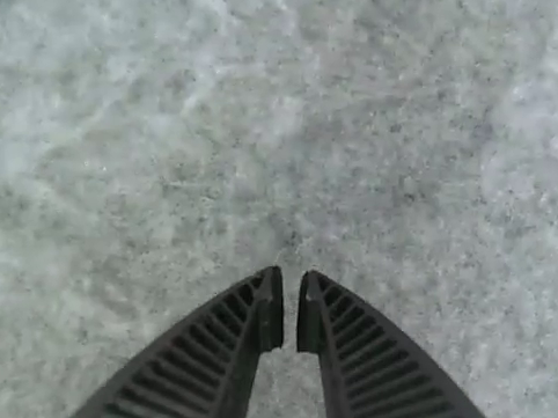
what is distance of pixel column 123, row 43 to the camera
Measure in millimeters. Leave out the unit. 150
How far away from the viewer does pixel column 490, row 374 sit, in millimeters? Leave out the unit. 145
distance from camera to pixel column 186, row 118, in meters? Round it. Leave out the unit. 0.15
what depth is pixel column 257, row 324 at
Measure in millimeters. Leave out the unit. 115
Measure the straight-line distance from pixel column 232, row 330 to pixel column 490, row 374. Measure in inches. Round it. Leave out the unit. 3
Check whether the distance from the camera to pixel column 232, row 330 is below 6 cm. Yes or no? no
